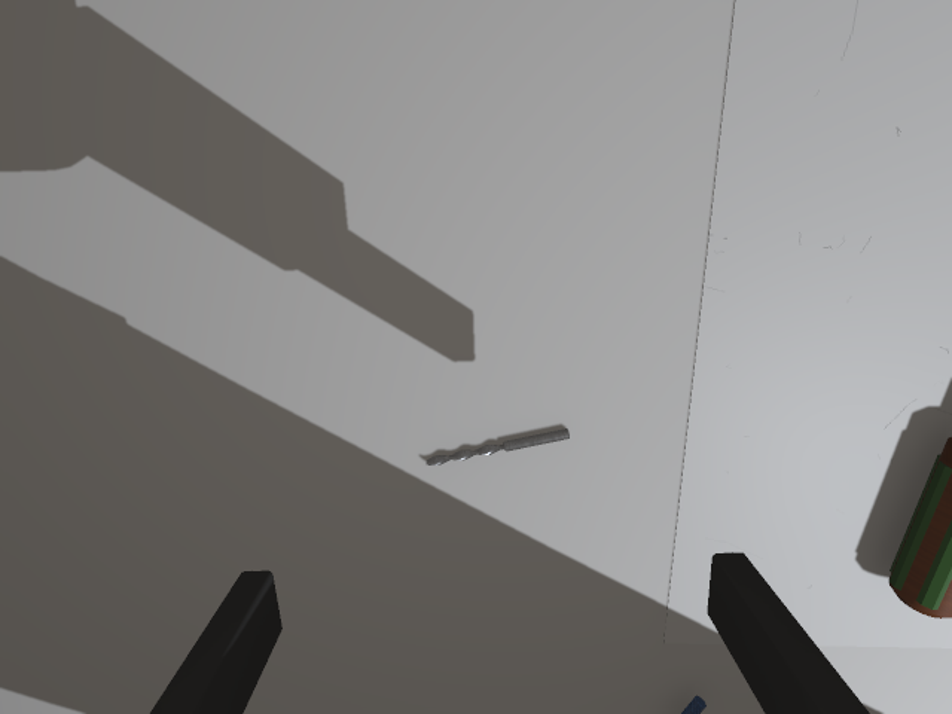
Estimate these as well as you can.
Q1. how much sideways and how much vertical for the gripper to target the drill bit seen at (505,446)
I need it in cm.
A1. right: 0.7 centimetres / up: 0.0 centimetres

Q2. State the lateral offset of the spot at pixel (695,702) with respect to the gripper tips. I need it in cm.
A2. right: 8.4 centimetres

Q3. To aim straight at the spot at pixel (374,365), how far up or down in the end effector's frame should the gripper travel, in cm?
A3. up: 2.8 centimetres

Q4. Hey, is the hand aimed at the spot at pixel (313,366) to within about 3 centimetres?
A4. no

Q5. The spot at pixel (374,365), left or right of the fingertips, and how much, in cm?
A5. left: 3.8 centimetres

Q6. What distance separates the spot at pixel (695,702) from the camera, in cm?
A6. around 20.7 centimetres

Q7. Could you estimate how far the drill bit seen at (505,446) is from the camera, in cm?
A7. around 18.1 centimetres

